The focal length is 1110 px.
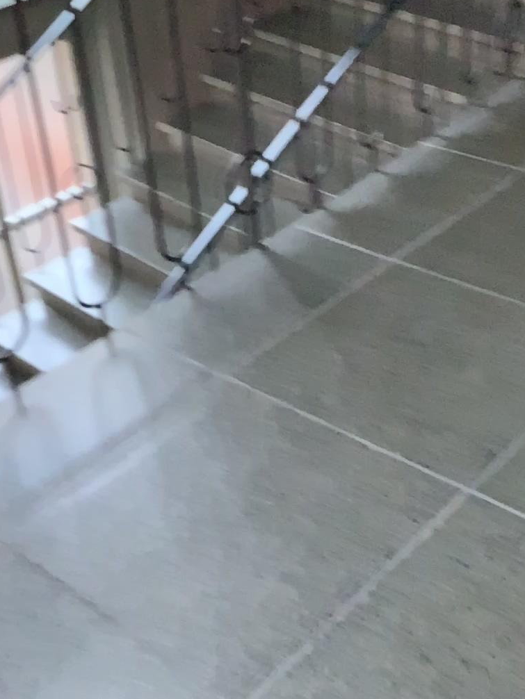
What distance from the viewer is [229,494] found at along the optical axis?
2288 mm

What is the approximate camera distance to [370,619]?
1973 millimetres

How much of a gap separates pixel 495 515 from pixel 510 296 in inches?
32.6

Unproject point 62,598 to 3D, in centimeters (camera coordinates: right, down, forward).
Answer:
(-37, 46, 208)

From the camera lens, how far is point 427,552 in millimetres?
2101

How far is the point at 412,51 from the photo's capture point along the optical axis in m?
3.44

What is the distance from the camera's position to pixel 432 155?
3.56m

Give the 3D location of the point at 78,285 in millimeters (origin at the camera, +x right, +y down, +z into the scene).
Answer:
(-446, -154, 2702)

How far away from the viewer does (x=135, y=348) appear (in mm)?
2771

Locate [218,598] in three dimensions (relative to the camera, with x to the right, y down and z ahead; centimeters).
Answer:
(-8, 46, 205)

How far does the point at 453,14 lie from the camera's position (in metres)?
3.57

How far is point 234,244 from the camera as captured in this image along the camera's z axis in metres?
3.15

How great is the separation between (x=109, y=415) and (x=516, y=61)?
2295 mm

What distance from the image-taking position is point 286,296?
9.58 feet
